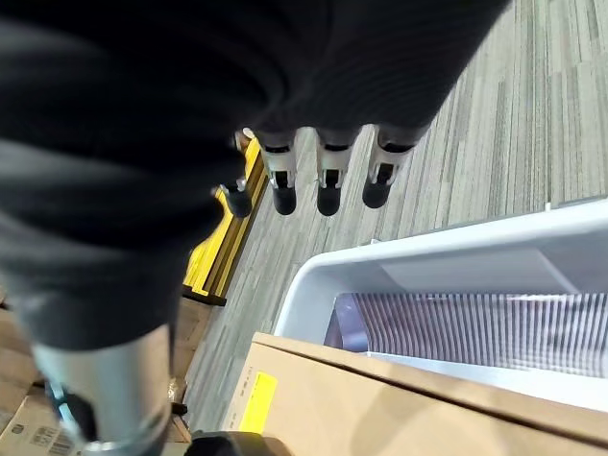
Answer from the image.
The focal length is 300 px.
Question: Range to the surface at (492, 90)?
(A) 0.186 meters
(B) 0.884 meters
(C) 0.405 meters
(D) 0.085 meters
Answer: B

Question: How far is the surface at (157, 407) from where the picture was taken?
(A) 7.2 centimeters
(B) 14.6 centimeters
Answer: A

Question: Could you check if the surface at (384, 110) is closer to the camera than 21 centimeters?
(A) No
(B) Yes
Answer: B

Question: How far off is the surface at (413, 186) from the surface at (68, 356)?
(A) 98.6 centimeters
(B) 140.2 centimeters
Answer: A

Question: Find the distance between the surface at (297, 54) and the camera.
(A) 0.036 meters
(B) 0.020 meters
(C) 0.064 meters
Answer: C

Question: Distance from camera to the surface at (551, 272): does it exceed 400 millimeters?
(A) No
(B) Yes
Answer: A

